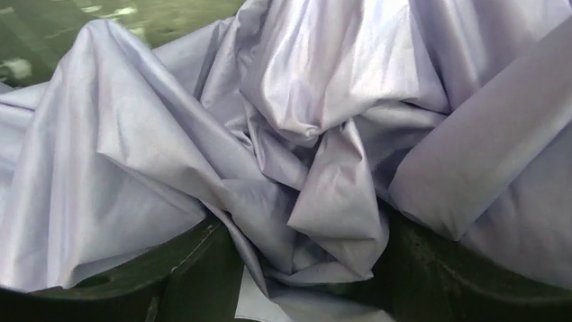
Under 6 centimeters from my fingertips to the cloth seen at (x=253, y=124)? Yes
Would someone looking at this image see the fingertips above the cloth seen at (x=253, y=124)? No
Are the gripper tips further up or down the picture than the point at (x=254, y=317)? Up
